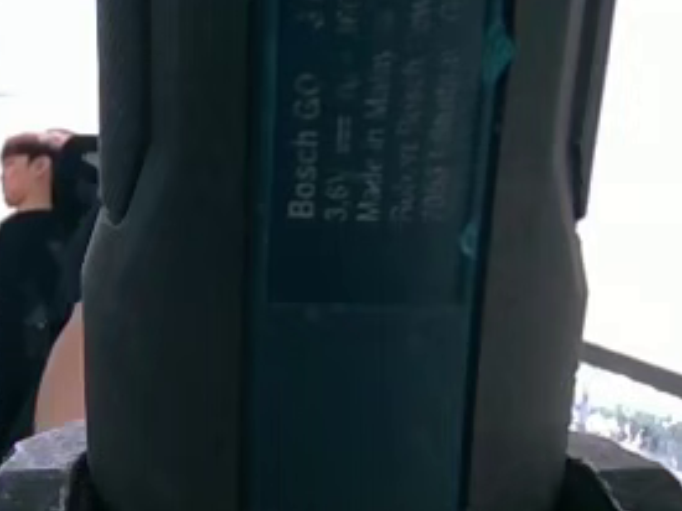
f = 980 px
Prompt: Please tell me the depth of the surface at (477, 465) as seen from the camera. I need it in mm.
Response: 67mm

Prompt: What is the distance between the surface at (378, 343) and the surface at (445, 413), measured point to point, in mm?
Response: 7mm

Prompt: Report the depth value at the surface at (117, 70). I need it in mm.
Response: 64mm

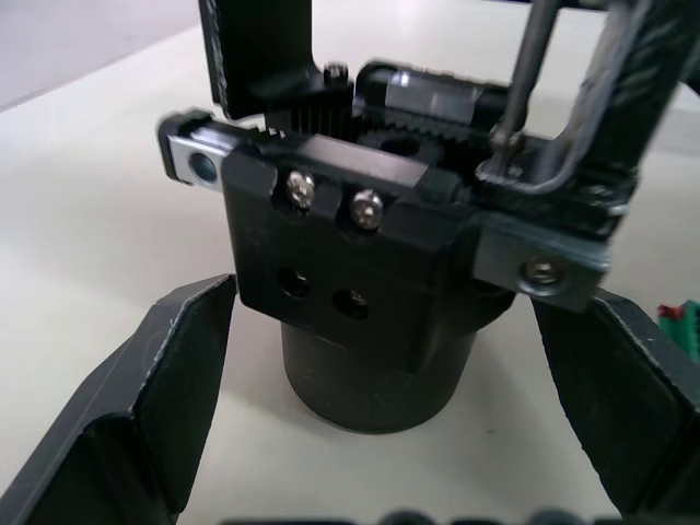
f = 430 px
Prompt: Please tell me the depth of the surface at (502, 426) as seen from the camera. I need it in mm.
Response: 102mm

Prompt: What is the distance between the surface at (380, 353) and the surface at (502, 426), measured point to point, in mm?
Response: 53mm

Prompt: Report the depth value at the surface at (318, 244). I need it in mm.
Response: 61mm

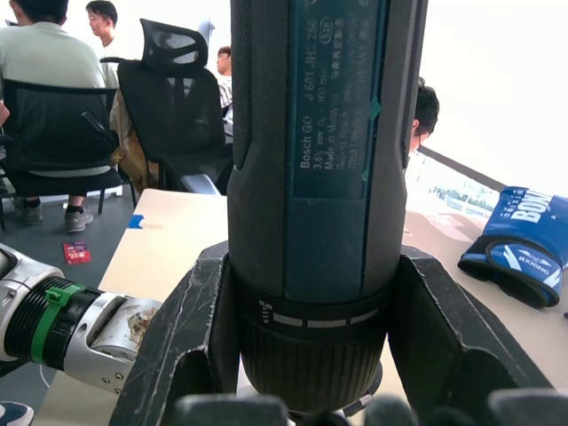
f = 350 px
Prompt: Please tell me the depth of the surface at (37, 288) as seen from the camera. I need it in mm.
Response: 235mm

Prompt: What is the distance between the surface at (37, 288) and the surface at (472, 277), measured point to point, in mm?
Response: 537mm

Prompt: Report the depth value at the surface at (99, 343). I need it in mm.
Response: 228mm

